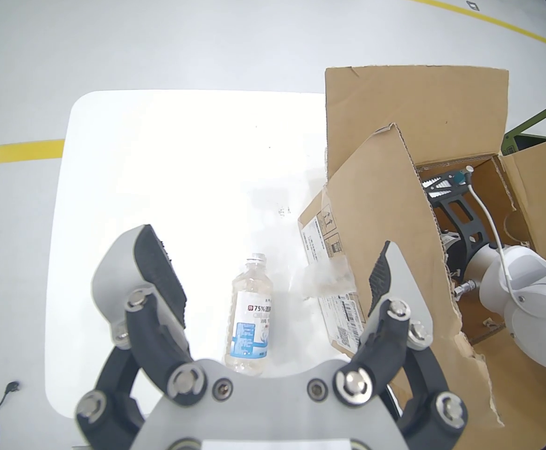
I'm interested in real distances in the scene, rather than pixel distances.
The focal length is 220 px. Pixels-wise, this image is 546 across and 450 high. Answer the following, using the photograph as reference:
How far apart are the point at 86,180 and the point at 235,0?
23.98 inches

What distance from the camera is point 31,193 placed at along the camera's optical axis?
38.8 centimetres

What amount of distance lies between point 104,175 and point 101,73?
256 millimetres

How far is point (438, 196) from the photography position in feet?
0.87

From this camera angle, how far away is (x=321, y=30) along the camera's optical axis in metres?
0.59

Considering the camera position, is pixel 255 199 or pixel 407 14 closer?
pixel 255 199

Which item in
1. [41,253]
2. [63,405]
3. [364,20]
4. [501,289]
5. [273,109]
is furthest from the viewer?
[364,20]

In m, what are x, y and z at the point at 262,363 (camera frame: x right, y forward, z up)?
(-0.016, 0.335, -0.218)

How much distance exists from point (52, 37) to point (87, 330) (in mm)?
697

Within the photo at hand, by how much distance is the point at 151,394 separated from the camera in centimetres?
32.7

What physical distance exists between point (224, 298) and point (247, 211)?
17.0cm

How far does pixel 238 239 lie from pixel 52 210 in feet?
1.14

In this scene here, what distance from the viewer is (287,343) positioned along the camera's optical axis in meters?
0.39

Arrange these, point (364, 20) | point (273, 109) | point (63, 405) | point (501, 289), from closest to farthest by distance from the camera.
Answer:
point (501, 289), point (63, 405), point (273, 109), point (364, 20)

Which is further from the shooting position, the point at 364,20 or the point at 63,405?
the point at 364,20

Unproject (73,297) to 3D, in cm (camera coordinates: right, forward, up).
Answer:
(-33.7, 35.2, -12.1)

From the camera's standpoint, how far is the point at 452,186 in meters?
0.27

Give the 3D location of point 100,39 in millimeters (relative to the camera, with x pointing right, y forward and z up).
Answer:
(-413, 499, 446)

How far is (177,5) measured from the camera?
55.4 centimetres

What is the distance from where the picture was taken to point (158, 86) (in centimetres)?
48.2

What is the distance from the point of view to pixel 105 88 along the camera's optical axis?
466 millimetres

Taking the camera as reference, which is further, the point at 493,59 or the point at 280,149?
the point at 493,59

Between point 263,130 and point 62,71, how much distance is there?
0.48m
